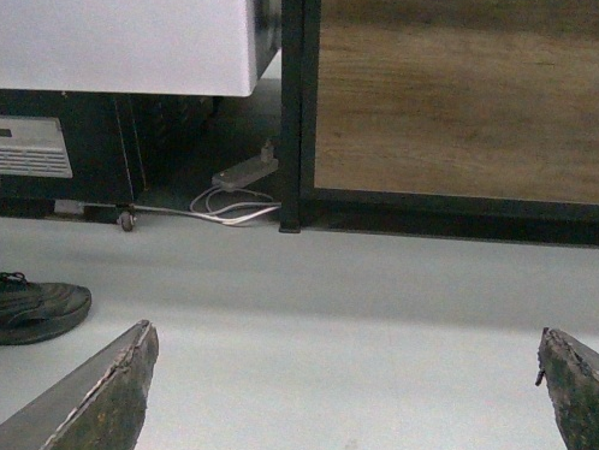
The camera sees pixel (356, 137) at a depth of 972 mm.
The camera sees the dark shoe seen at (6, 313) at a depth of 797 mm.
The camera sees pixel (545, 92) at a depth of 892 mm.
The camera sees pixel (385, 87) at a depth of 918 mm.
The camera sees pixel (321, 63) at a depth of 909 mm.
